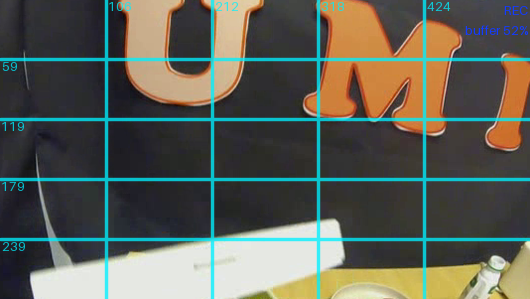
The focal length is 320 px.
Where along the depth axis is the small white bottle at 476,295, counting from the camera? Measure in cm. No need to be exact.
44 centimeters
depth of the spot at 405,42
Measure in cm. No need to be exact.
57 centimeters
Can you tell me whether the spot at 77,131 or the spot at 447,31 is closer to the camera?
the spot at 447,31
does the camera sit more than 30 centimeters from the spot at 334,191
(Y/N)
Y
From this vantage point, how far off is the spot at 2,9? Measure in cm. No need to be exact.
48 centimeters
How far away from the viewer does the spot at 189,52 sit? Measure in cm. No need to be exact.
57 centimeters
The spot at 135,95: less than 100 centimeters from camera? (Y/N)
Y
